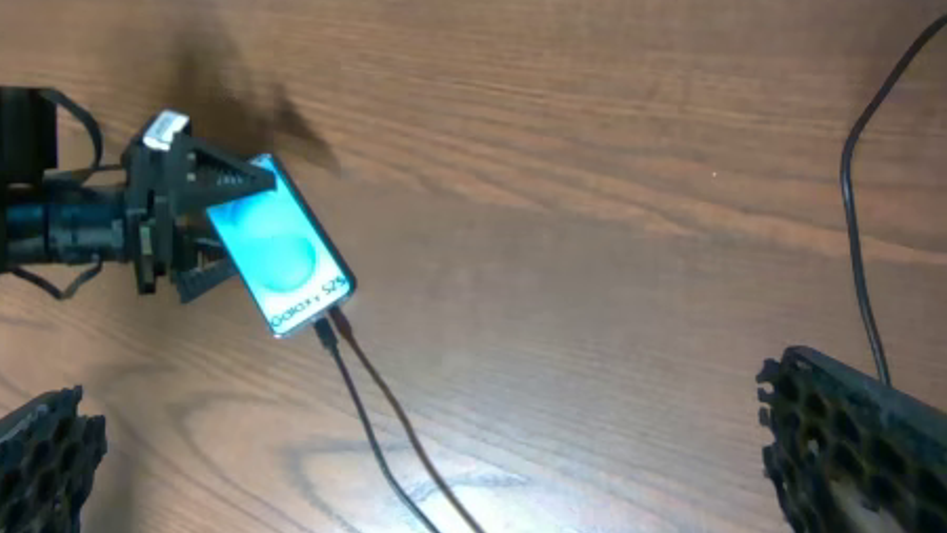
How far does the phone sit to either side of the jaws?

76 millimeters left.

How far must the end effector move forward until its tips are level with the phone?

337 millimeters.

